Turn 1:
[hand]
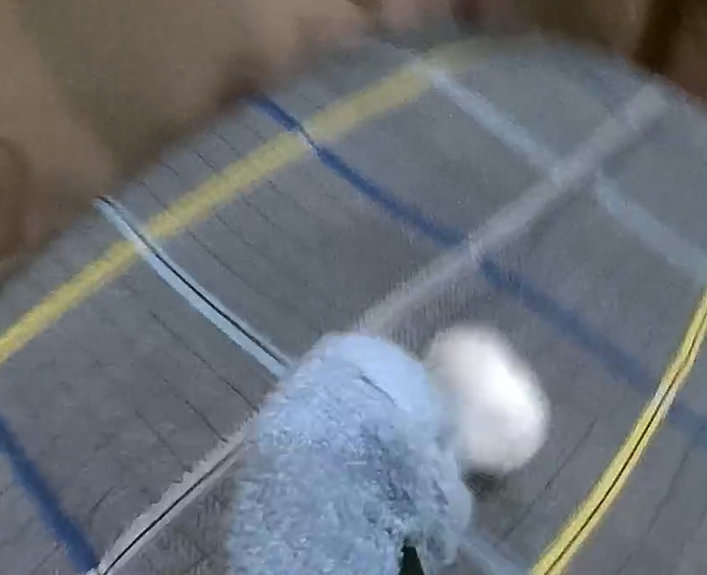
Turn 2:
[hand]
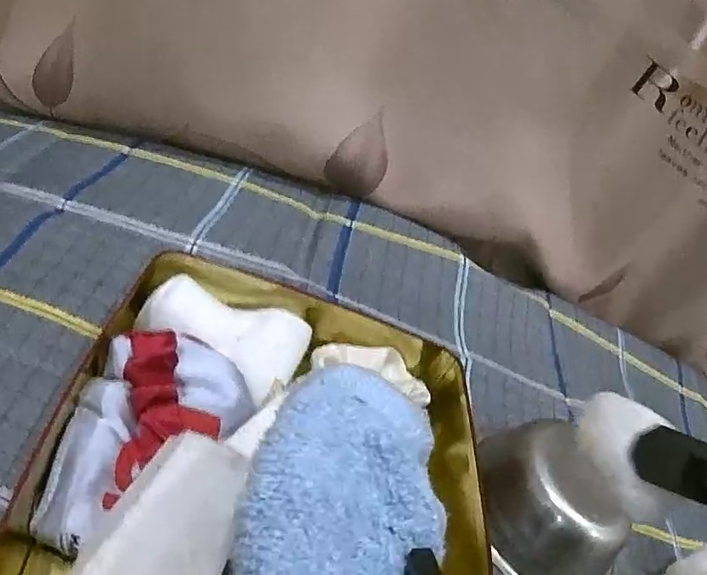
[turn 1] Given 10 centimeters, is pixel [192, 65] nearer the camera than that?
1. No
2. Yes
1
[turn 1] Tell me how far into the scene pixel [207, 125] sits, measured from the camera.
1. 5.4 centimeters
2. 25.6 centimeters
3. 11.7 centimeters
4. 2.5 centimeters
2
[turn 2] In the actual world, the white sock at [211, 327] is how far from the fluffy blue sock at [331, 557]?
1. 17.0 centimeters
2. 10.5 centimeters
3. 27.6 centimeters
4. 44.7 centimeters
1
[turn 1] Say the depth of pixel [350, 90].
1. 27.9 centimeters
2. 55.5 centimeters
1
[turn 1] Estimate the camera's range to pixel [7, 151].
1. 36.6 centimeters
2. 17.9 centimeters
2
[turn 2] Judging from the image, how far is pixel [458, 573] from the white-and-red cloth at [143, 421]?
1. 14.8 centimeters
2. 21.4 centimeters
1
